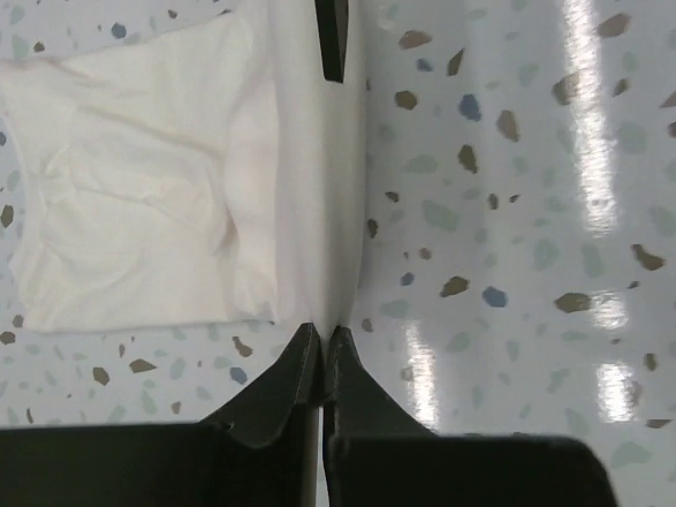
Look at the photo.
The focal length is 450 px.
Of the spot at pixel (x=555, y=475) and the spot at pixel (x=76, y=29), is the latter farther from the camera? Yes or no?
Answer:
yes
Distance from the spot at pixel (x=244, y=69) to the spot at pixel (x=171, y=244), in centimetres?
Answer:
13.9
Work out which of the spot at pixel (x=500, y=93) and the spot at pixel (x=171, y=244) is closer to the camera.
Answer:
spot at pixel (x=500, y=93)
